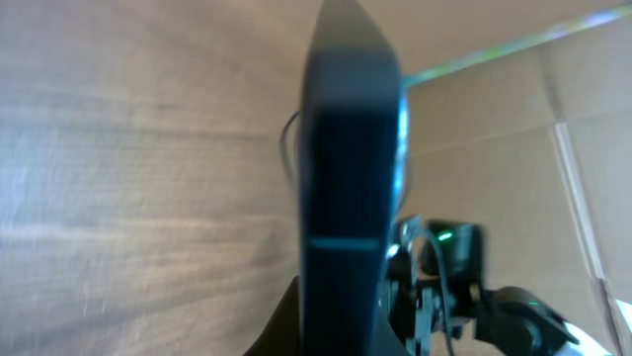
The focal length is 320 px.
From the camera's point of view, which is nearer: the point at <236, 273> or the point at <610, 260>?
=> the point at <236, 273>
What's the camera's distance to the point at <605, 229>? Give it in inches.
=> 29.0 inches
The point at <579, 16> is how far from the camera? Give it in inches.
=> 29.1 inches
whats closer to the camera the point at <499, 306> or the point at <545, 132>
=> the point at <499, 306>
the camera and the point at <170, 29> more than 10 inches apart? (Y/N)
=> Y
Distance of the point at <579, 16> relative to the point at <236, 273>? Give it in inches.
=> 36.7 inches
